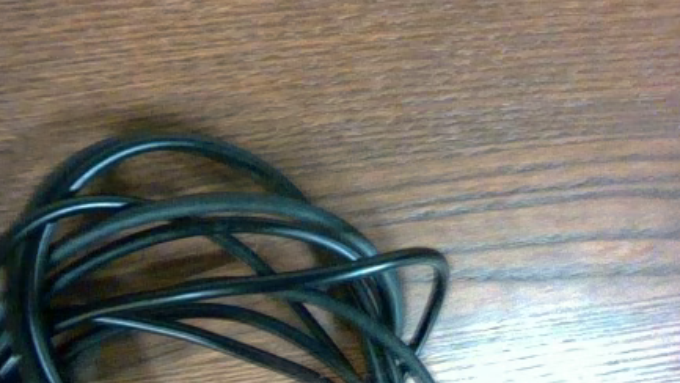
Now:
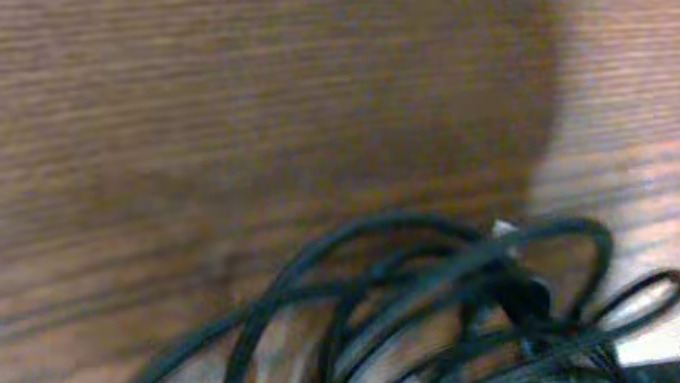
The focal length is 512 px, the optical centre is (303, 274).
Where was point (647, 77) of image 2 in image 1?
out of view
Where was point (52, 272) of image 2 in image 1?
[471, 172]
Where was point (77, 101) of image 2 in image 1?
[507, 45]
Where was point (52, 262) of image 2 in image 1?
[472, 165]
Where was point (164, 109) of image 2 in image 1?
[563, 56]
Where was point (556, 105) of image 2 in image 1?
out of view
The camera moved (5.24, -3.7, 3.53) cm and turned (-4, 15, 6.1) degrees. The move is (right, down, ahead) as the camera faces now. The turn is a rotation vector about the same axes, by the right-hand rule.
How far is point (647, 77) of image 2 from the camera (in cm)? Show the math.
In image 1: out of view, so can't triangulate
Estimated depth: about 16.5 cm
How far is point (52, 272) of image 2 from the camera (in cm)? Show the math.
In image 1: (471, 172)
Lens distortion: small
Corrected for the turn = (471, 172) rotated by (4, -15, -6.1) degrees = (320, 130)
Shift in x = 320 - 52 = 268 px
Pixels from centre = 320 - 303 = 17 px
Depth = (focal length * move right - pixels from centre * move ahead) / shift = (512 * 5.24 - 17 * 3.53) / 268 = (2682.88 - 60.01) / 268 = 2622.87 / 268 = 9.8 cm
